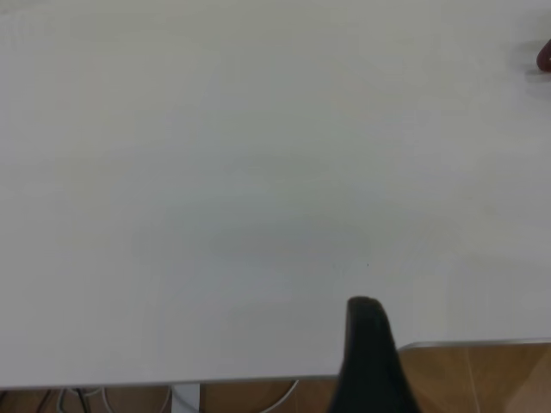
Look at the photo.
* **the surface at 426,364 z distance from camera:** 1.237 metres
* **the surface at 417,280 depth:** 0.484 metres
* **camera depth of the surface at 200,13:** 0.630 metres
